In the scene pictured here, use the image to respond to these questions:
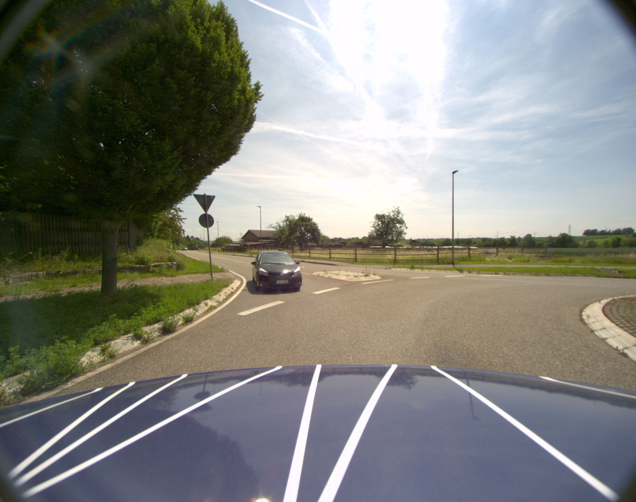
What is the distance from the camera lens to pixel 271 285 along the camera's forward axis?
25.1 ft

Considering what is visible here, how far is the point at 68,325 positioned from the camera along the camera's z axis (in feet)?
13.2

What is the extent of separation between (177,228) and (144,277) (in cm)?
1939

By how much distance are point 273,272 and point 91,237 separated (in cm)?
1126

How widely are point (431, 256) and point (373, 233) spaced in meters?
16.3

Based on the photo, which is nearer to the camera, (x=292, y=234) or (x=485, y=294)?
(x=485, y=294)

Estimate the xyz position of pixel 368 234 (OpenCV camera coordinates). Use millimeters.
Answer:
(8976, -3394, 40452)

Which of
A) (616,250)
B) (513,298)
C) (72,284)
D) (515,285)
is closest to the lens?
(513,298)

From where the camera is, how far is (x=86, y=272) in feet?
33.4

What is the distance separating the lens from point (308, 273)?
50.3 ft

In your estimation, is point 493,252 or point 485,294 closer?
point 485,294

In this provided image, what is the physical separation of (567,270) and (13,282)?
99.3 ft

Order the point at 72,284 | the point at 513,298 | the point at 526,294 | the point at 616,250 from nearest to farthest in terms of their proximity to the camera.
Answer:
the point at 513,298
the point at 526,294
the point at 72,284
the point at 616,250

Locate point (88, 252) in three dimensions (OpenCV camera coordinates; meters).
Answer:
(-12.11, -0.04, 11.75)

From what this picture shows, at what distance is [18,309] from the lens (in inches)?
219

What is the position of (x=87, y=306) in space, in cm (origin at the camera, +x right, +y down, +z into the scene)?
(-571, 131, 549)

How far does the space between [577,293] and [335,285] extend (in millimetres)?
9873

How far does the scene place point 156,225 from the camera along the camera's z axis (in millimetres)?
18265

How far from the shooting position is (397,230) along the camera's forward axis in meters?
38.8

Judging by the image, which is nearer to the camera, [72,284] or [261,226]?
[72,284]

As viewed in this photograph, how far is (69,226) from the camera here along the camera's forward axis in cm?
1122

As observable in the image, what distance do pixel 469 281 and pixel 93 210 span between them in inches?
614

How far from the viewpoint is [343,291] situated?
9.11 meters
